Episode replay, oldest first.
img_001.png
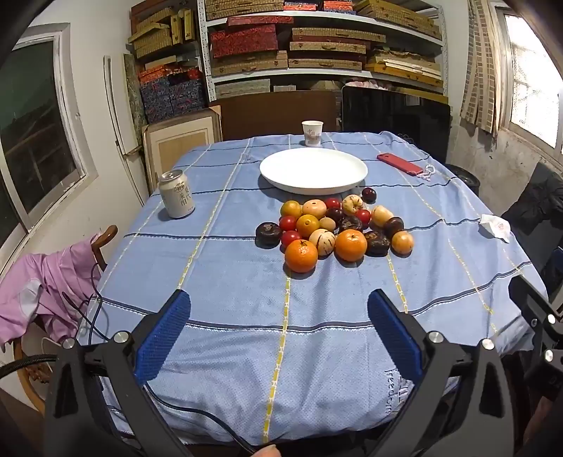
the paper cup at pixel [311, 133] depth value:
661mm
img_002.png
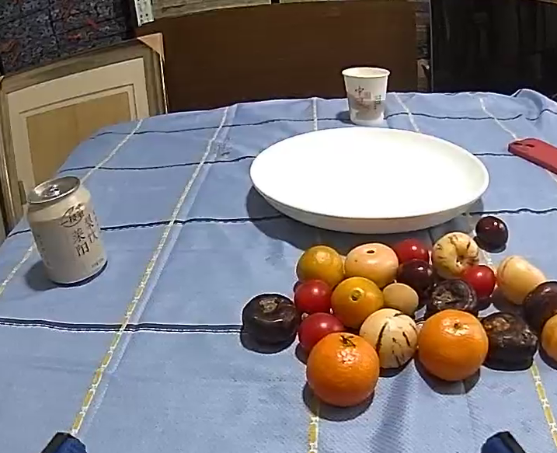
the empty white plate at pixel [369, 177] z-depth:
548mm
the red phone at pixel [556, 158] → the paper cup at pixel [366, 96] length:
295mm
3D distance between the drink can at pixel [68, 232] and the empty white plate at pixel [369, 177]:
333mm
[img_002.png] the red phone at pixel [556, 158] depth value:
582mm
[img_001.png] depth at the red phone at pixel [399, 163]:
553mm
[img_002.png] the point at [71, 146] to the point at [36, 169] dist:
159mm
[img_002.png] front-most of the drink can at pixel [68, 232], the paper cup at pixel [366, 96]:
The drink can
